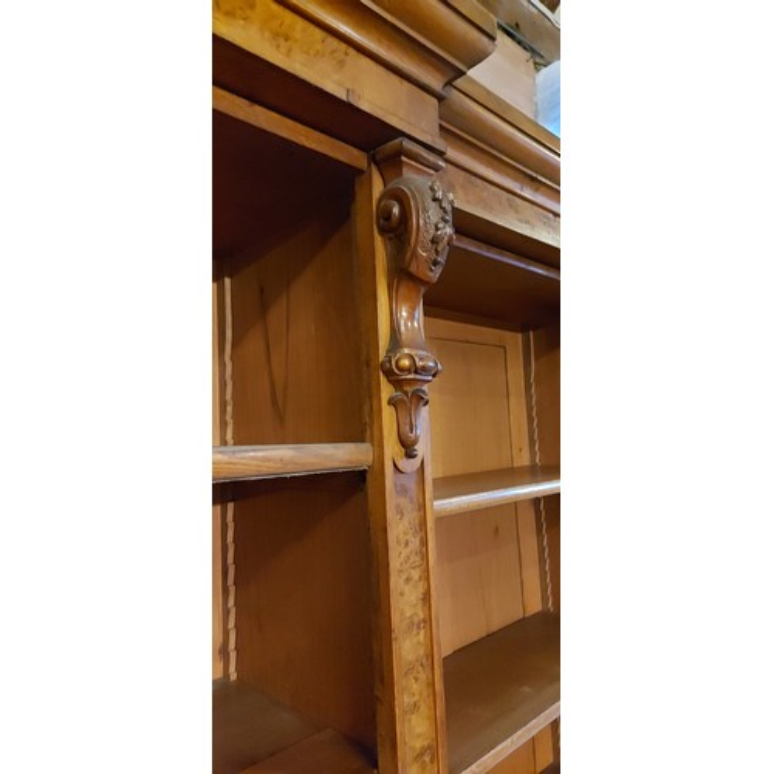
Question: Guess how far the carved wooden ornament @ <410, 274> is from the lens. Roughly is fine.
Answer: That's 0.82 meters.

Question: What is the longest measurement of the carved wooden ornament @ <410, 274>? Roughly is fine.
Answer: It measures roughly 0.30 meters.

